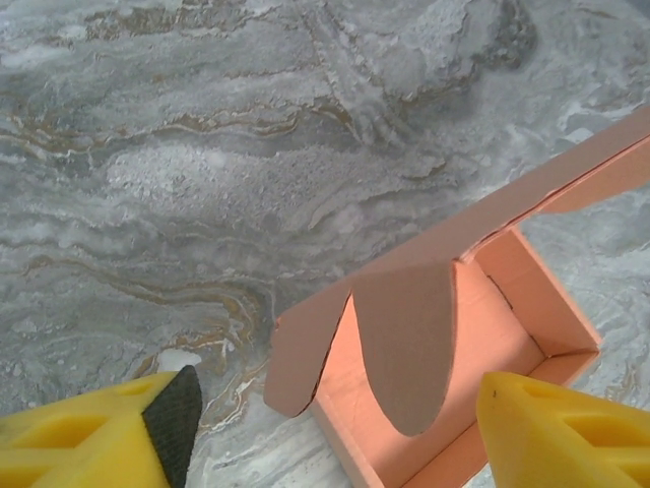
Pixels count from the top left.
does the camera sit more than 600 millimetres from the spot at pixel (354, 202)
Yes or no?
no

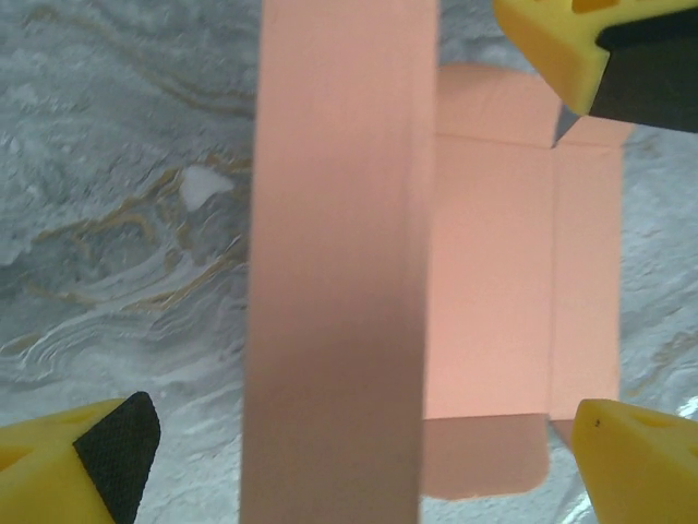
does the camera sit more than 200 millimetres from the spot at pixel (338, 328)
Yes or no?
no

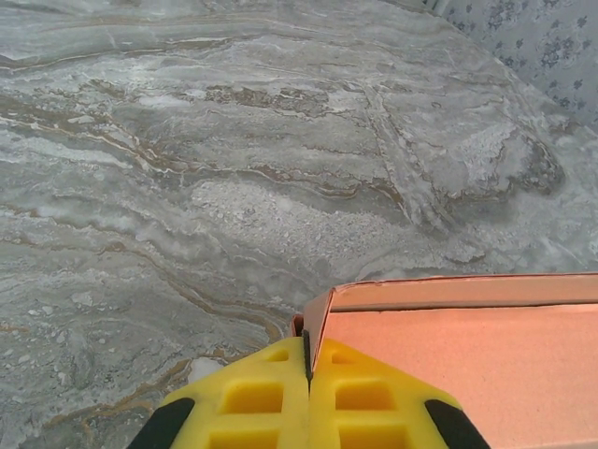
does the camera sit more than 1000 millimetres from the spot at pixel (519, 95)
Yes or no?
no

